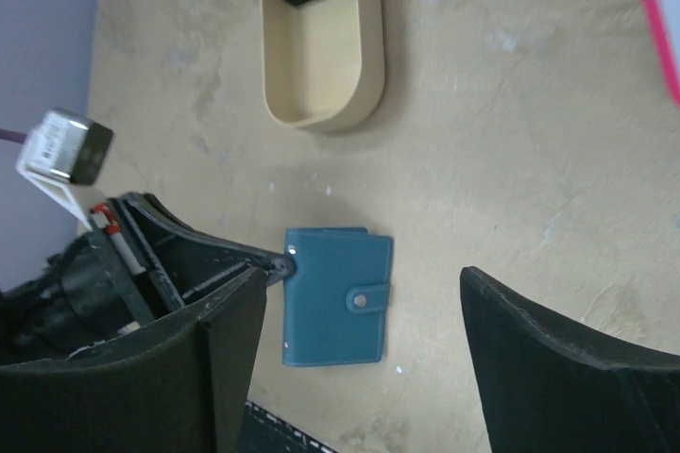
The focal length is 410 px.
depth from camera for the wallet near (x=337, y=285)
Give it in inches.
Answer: About 12.6 inches.
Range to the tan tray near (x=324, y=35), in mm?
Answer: About 368 millimeters.
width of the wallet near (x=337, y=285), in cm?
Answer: About 8.3 centimeters.
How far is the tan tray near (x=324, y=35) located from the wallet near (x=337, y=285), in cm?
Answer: About 22.5 centimeters.
